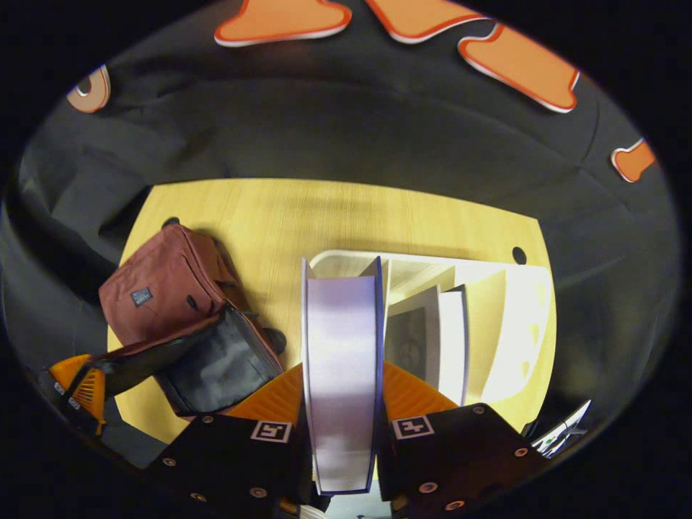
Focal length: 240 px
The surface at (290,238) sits 44 centimeters from the camera.
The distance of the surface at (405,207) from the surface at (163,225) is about 58 centimeters.
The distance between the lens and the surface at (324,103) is 23 centimeters.
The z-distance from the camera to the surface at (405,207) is 49 centimeters.
